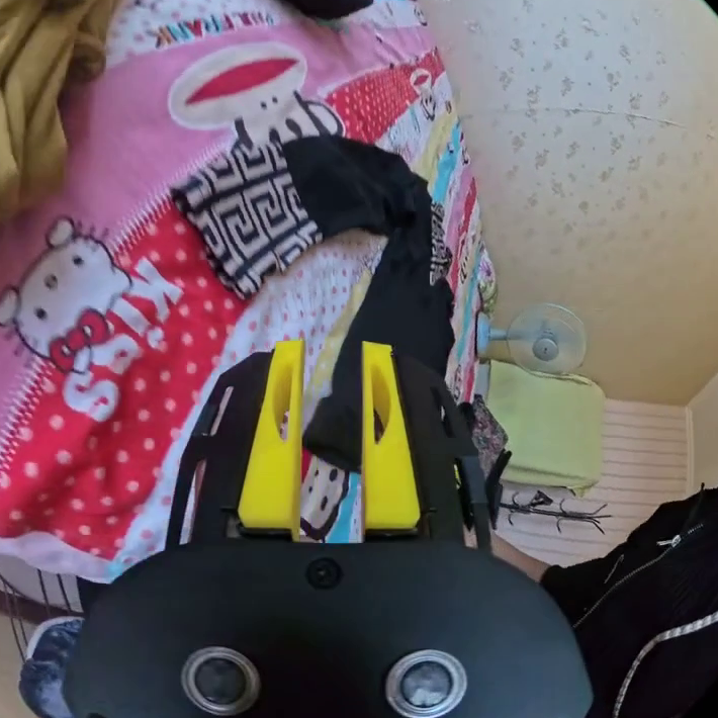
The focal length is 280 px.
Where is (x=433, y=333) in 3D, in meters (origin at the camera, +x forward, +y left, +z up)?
(0.660, -0.176, 0.060)

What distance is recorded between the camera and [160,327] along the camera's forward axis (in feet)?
0.50

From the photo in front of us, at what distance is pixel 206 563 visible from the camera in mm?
44

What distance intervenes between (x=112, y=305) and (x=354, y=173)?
269 millimetres

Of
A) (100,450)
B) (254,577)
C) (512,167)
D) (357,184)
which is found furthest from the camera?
(512,167)

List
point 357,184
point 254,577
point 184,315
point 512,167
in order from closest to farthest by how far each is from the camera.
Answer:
1. point 254,577
2. point 184,315
3. point 357,184
4. point 512,167

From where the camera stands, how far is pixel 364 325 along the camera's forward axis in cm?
38.1

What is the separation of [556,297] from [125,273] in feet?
6.79

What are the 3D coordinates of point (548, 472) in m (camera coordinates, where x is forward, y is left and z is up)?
(1.854, -1.483, -0.880)

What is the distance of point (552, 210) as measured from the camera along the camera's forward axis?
3.749 ft

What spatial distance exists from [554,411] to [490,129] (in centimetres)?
209.1

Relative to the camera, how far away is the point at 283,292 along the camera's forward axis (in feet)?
0.80

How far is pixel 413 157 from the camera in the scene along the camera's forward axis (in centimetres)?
49.3

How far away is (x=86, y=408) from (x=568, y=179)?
5.492 feet

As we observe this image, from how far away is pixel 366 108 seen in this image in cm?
34.1

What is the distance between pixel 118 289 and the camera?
0.13 meters

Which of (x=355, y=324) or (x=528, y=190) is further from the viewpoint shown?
(x=528, y=190)

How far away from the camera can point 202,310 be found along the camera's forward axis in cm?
18.0

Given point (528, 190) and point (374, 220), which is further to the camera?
point (528, 190)

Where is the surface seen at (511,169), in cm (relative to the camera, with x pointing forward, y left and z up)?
(105.6, -73.2, 87.5)

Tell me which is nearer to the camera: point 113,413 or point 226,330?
point 113,413

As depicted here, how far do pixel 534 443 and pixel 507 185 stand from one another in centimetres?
183.7

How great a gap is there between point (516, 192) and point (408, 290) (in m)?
1.17
